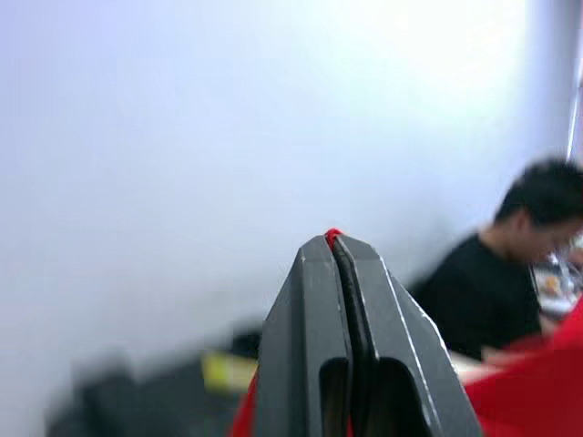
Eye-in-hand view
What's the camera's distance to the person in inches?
37.4 in
